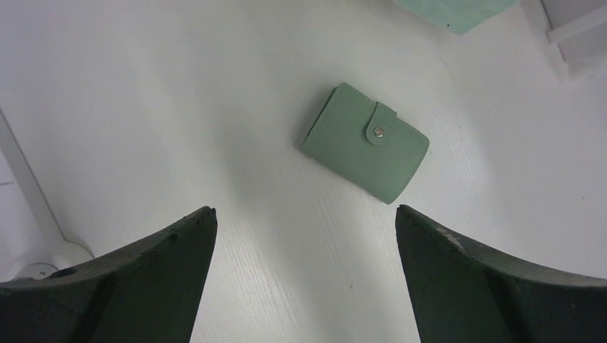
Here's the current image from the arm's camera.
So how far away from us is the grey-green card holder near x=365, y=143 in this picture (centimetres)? 28.5
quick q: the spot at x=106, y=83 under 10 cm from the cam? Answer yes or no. no
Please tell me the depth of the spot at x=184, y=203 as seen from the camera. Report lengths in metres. 0.288
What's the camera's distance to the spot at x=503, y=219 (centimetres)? 32.8
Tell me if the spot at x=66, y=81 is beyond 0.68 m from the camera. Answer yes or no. no
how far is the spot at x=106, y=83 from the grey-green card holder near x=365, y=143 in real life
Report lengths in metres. 0.242
